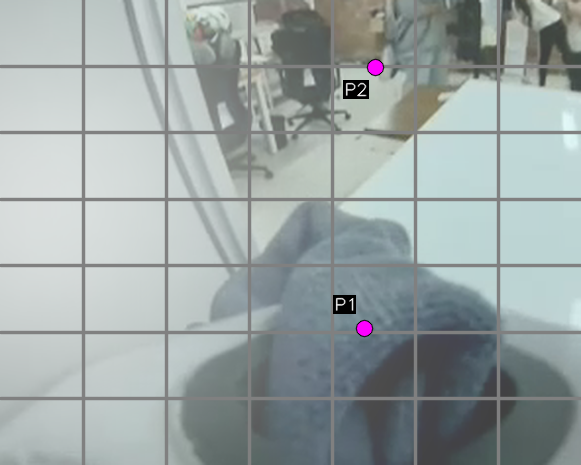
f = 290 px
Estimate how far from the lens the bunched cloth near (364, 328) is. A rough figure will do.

0.06 m.

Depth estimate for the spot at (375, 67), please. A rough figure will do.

4.25 m.

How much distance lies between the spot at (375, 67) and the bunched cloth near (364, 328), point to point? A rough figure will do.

5.20 m.

